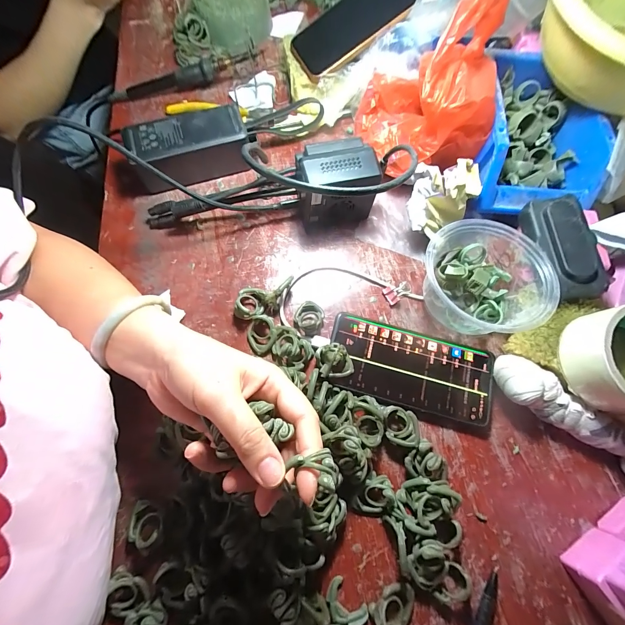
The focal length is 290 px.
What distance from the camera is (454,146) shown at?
0.326m

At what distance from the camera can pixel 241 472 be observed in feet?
0.602

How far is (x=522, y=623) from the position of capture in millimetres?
235

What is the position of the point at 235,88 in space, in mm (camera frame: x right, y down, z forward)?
(-107, -313, 410)

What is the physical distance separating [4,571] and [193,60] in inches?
19.96

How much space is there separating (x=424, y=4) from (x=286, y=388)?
44.1 cm

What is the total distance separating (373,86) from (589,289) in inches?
12.22

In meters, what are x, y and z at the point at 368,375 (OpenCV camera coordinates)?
(0.054, 0.061, 0.284)

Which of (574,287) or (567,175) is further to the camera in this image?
(567,175)

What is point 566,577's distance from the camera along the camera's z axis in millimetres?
248

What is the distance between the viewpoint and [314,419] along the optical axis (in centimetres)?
19.4

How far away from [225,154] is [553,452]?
0.456 meters

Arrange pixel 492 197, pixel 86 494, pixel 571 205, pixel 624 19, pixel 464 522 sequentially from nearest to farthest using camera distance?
1. pixel 86 494
2. pixel 464 522
3. pixel 571 205
4. pixel 492 197
5. pixel 624 19

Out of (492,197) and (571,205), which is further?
(492,197)

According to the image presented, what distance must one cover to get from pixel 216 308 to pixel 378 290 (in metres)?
0.175

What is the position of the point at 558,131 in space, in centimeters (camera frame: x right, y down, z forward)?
(30.0, -22.0, 35.8)

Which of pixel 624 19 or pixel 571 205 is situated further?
pixel 624 19

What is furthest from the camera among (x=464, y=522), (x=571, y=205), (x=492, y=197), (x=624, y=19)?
(x=624, y=19)

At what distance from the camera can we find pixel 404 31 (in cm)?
33.0

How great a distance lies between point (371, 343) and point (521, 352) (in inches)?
5.38

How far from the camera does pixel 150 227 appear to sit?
1.112ft

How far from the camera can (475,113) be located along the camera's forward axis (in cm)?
29.7

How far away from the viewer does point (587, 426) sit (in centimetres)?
26.0
